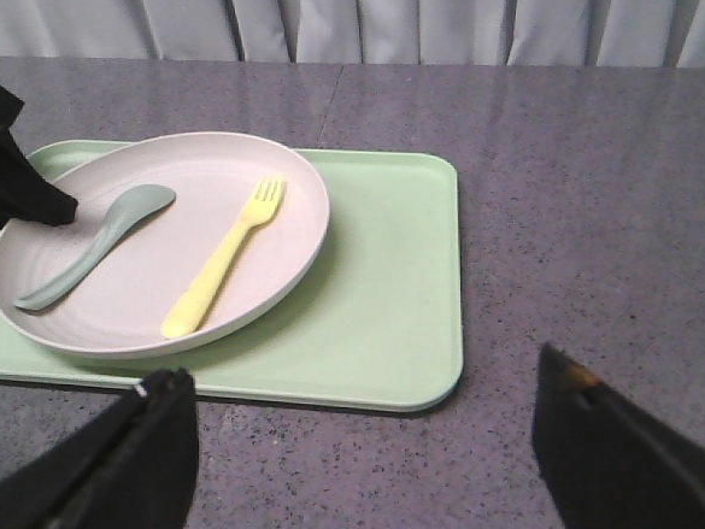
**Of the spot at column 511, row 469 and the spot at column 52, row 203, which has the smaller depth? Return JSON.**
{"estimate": "spot at column 511, row 469"}

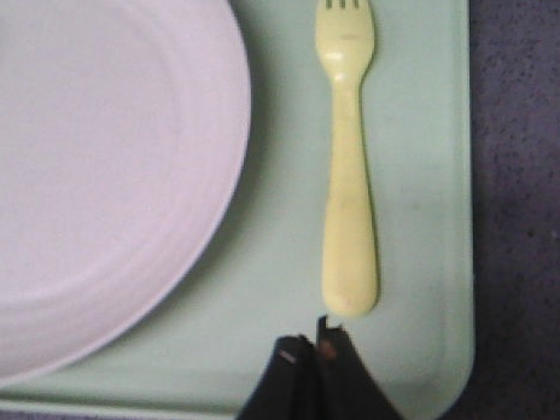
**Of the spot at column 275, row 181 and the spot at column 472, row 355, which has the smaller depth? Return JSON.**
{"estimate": "spot at column 472, row 355"}

